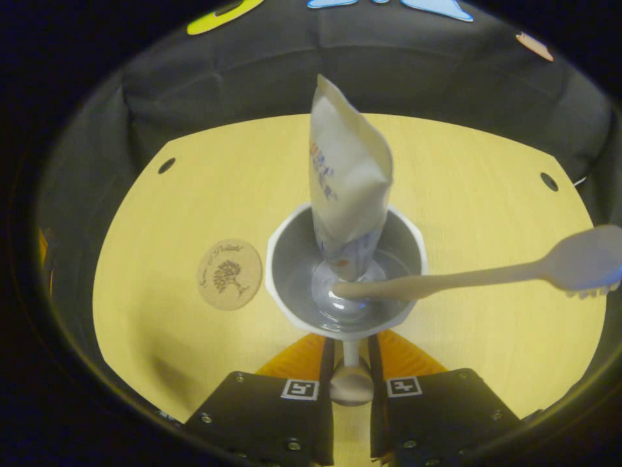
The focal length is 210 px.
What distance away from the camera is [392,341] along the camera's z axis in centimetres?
10.5

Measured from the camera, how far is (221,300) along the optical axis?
0.678ft

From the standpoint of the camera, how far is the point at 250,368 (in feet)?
0.537

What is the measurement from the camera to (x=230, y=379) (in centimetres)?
6.8

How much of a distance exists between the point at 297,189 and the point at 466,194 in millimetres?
220

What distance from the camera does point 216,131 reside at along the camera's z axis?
43.5cm

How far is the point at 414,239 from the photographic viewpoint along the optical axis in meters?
0.091

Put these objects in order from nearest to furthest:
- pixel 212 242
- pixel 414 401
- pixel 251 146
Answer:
pixel 414 401 → pixel 212 242 → pixel 251 146

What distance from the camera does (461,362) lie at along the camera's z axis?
0.124m

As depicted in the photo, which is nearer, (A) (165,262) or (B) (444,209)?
(B) (444,209)

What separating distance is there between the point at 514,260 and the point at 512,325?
8.9 cm

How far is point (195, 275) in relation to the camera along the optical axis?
9.08 inches

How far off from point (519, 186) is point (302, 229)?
0.354 metres

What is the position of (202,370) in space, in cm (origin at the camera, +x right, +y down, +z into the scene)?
(-13.3, 16.5, 16.7)

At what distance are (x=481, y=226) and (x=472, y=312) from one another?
118mm

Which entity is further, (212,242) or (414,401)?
(212,242)

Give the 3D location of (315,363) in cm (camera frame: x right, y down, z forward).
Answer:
(0.0, 7.4, 9.0)

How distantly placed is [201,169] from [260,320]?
1.061 feet

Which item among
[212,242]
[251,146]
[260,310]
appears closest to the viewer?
[260,310]

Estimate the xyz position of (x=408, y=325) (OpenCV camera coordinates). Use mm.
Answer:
(85, 92, 160)

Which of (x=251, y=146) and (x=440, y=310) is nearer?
(x=440, y=310)

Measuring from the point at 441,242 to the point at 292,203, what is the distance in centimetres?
17.8

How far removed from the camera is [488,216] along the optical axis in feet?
0.645
